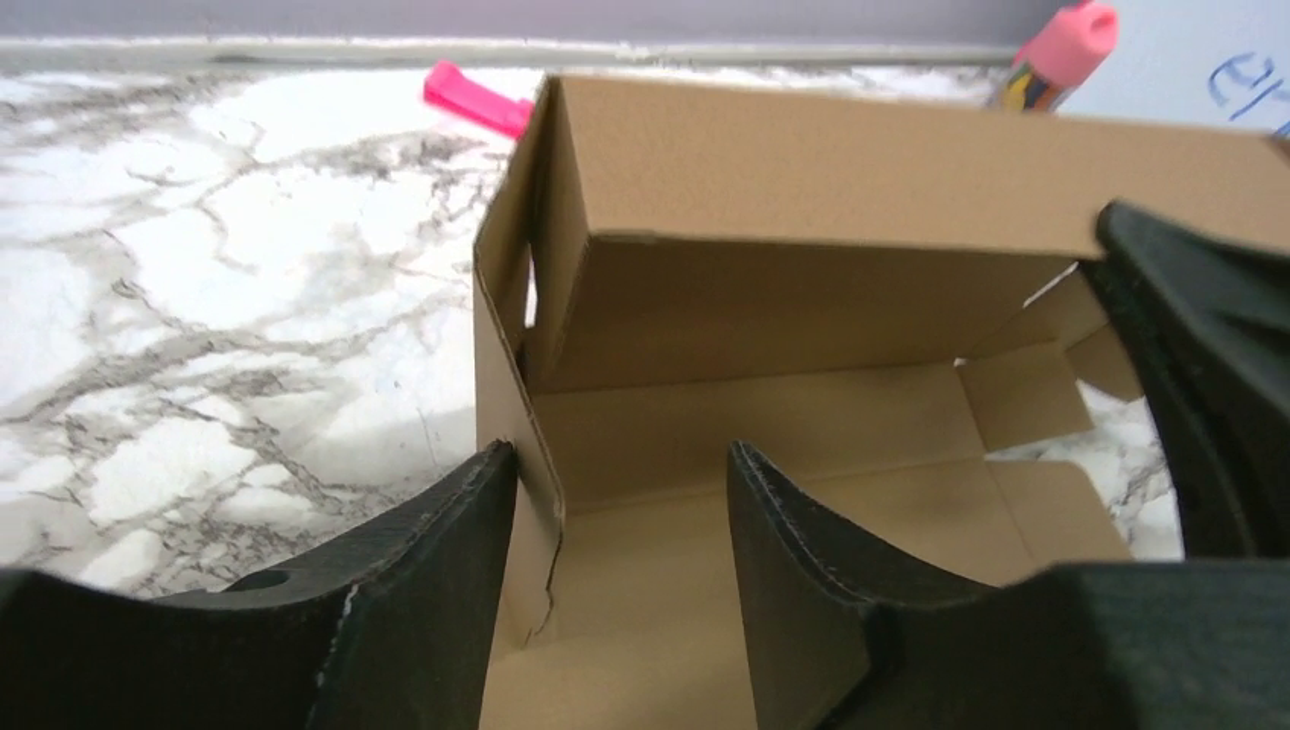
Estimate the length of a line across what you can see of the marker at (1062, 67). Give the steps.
Real size ≈ 4.2 cm
Opposite edges: (1032, 38), (1079, 84)
Size in the image = √((1079 − 1032)² + (84 − 38)²) = 66 px
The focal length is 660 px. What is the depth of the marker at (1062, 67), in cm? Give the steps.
Depth = focal length × real size ÷ size in the image = 660 × 4.2 ÷ 66 = 42.0 cm
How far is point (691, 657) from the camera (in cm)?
27.8
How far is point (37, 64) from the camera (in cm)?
35.5
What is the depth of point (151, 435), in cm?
27.3
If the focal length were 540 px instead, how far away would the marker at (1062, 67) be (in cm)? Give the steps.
Depth = focal length × real size ÷ size in the image = 540 × 4.2 ÷ 66 = 34.4 cm
